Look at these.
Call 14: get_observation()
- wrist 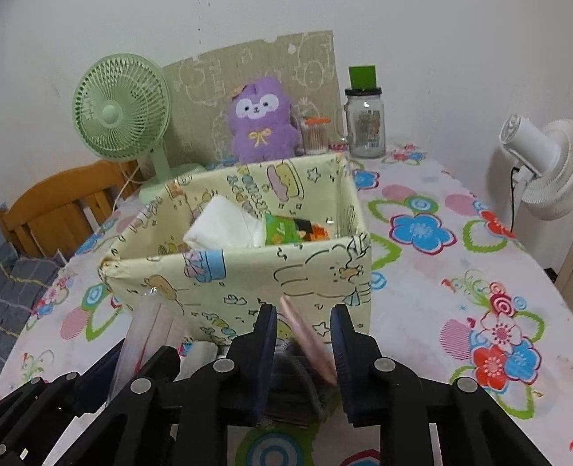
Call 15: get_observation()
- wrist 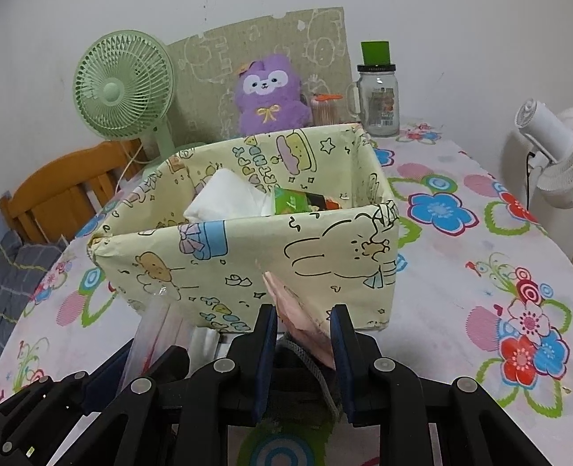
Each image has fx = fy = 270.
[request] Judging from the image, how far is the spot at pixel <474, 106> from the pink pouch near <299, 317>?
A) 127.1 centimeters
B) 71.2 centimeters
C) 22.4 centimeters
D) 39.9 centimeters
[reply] B) 71.2 centimeters
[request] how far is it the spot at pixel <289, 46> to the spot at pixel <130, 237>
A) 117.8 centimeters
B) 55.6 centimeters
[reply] B) 55.6 centimeters
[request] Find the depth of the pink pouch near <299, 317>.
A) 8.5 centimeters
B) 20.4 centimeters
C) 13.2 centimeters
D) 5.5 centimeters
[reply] C) 13.2 centimeters
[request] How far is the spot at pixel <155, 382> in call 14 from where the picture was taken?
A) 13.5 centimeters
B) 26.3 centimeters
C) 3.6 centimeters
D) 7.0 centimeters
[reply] D) 7.0 centimeters
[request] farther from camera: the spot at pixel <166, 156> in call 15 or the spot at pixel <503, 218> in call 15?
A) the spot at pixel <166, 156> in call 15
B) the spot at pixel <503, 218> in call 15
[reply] A) the spot at pixel <166, 156> in call 15
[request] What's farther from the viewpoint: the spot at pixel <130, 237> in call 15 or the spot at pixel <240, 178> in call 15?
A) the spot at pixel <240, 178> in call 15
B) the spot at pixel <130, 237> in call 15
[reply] A) the spot at pixel <240, 178> in call 15
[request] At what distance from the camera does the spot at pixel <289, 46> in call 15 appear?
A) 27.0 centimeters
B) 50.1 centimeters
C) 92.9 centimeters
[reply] B) 50.1 centimeters
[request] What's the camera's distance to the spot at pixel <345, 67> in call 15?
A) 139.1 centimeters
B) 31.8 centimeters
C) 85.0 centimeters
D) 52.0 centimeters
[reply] D) 52.0 centimeters
